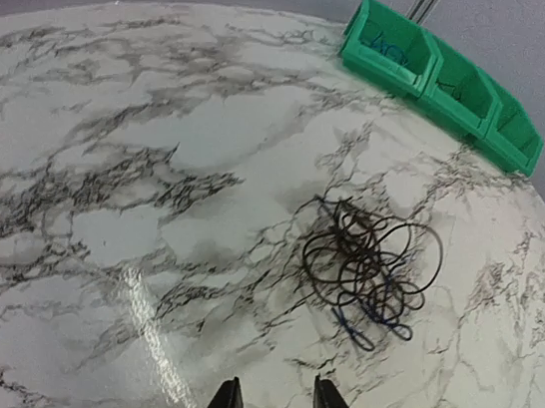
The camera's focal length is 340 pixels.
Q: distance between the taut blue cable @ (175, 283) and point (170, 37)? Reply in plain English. The camera can't see the taut blue cable from here.
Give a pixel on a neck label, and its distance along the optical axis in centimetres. I'd need a view that shows the neck label, and this one doesn't.
Give the pixel coordinates of the wad. (372, 269)
